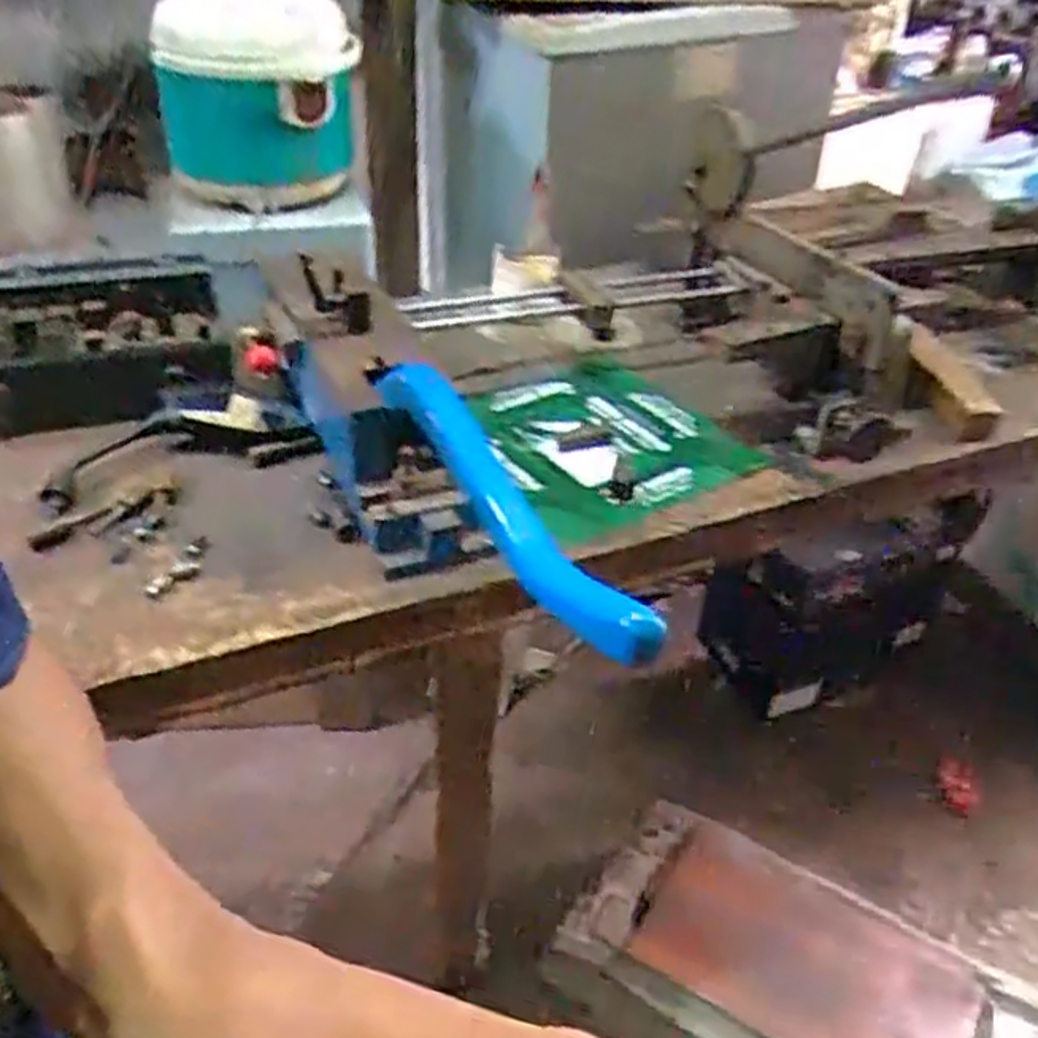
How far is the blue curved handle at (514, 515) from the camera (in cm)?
72.1
